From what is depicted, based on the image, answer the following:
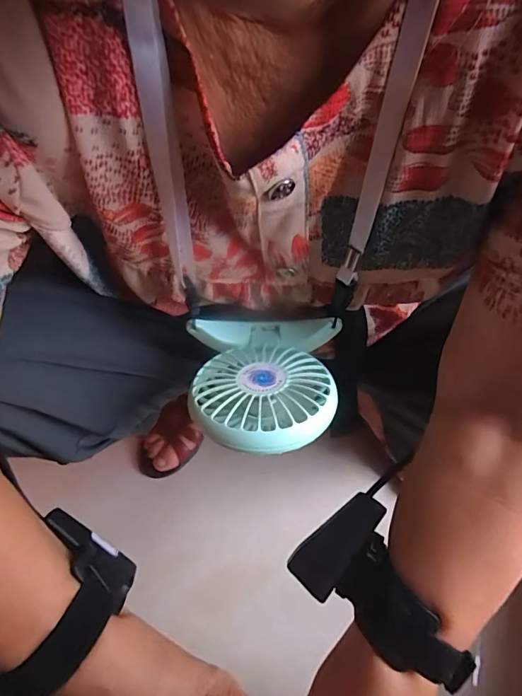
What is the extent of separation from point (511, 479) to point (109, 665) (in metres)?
0.213

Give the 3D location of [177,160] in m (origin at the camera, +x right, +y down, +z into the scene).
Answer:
(-0.035, -0.080, 0.176)

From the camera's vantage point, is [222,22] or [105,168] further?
[105,168]

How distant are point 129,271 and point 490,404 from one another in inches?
8.09

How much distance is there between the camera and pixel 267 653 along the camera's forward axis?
0.440 metres

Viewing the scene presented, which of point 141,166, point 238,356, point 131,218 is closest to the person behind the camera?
point 141,166

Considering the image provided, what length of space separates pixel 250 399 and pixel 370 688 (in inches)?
6.42

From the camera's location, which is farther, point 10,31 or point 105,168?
point 105,168

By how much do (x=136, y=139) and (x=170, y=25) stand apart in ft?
0.138

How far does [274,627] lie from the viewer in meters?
0.456

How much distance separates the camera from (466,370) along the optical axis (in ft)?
0.749

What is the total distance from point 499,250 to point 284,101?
0.112 metres

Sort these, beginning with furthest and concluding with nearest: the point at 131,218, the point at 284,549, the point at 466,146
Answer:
1. the point at 284,549
2. the point at 131,218
3. the point at 466,146

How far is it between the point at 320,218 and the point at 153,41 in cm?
10.3

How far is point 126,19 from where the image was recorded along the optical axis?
14.0cm

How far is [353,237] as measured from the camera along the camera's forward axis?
0.204m

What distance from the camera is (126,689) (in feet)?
0.624

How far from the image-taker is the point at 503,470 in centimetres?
21.2

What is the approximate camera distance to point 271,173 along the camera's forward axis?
16.1cm

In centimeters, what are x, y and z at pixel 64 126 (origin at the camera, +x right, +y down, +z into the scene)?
(-7.5, -8.5, 15.8)

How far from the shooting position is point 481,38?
0.431 feet

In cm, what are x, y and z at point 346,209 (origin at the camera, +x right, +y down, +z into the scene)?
(4.2, -6.7, 20.1)

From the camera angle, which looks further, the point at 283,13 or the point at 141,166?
the point at 141,166
